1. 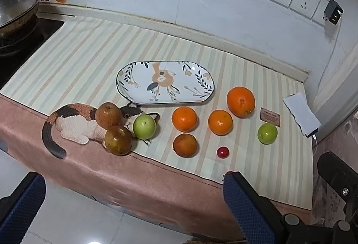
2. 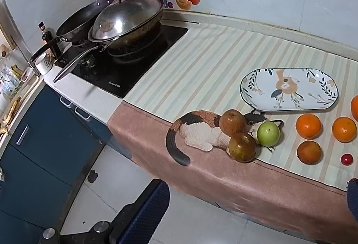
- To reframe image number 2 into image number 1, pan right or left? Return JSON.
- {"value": "right"}
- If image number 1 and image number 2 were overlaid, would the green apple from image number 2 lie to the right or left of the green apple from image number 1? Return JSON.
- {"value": "right"}
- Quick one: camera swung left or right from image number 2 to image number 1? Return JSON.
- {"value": "right"}
